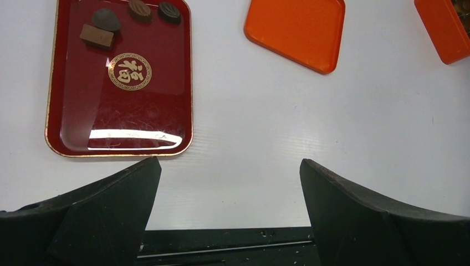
Operator: Tell me the width of the chocolate at (x=98, y=38) in the real world. Tell me briefly.
Robot: About 2.4 cm across.
Operator: how far between the red tray at (x=113, y=118) and the orange lid at (x=294, y=27)
Tell me briefly.
Robot: Around 34.1 cm, point to point.
